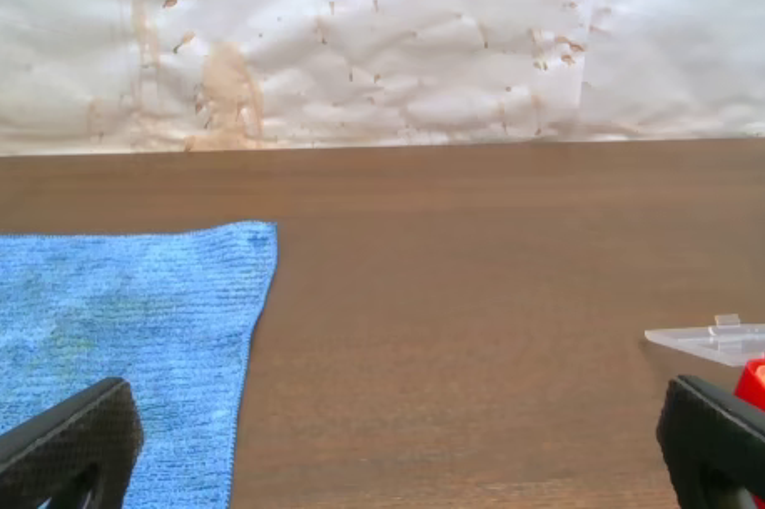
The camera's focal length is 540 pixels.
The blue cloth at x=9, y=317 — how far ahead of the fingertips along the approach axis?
Approx. 8.0 inches.
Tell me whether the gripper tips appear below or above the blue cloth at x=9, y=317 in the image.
The gripper tips appear below the blue cloth at x=9, y=317 in the image.
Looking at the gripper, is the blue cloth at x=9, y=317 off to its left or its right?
It's left for the blue cloth at x=9, y=317.
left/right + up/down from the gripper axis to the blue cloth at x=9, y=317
Go 10.6 inches left and 6.0 inches down.
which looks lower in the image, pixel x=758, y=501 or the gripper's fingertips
Pixel x=758, y=501 is lower in the image.
